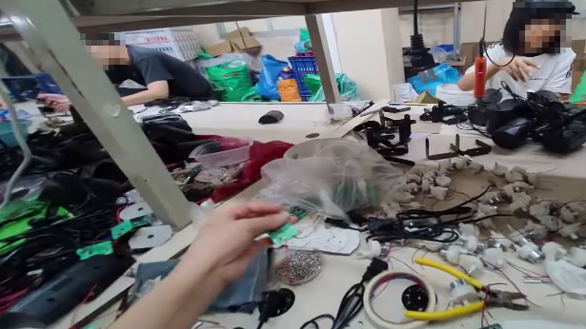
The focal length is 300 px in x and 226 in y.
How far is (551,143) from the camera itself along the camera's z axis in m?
0.62

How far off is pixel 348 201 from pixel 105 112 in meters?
0.41

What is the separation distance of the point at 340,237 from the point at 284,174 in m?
0.17

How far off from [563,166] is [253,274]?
2.228ft

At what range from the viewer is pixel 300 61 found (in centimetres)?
263.3

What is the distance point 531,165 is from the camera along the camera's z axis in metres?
0.57

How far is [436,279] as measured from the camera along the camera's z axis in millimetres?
407

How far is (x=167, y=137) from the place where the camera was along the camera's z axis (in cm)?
113.1

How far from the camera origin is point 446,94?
1.47 m

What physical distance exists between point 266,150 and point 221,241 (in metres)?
0.52

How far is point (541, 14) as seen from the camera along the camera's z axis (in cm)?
78.5

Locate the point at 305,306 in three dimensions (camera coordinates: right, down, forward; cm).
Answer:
(2.4, 24.7, 45.6)

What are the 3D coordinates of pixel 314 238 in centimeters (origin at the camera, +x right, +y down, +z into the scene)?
(4.1, 16.5, 55.9)

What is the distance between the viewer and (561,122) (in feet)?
1.93

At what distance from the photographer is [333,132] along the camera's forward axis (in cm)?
102.5

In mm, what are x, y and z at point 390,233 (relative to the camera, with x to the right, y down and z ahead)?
(165, 158, 520)
